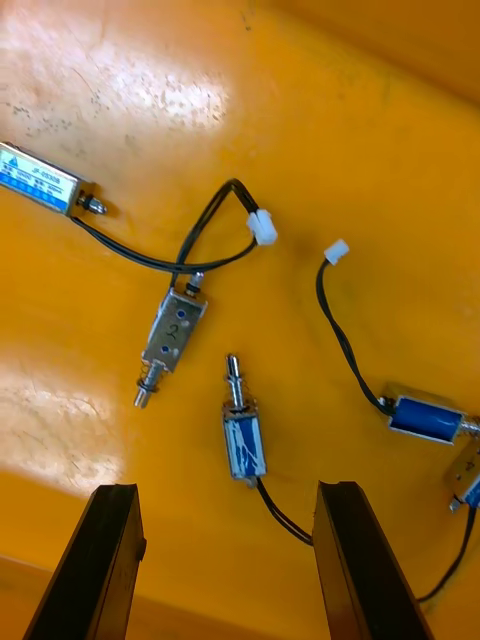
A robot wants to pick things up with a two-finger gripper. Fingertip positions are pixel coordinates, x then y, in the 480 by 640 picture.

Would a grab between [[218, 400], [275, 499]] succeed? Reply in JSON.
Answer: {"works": false, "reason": "blocked"}

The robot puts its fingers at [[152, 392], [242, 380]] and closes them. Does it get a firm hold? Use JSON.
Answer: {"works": false, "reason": "blocked"}

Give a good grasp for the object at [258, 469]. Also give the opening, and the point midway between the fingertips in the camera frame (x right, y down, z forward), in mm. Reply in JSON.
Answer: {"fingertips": [[195, 414], [284, 401]], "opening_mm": 38, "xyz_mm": [4, 42, 167]}

